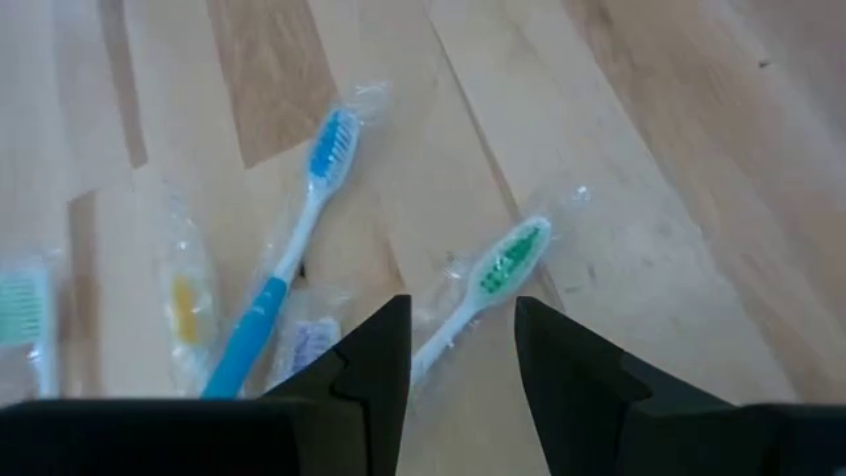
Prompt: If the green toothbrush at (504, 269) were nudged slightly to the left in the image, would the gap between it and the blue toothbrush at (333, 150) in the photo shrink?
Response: yes

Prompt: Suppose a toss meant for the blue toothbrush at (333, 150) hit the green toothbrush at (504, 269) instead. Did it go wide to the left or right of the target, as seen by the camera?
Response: right

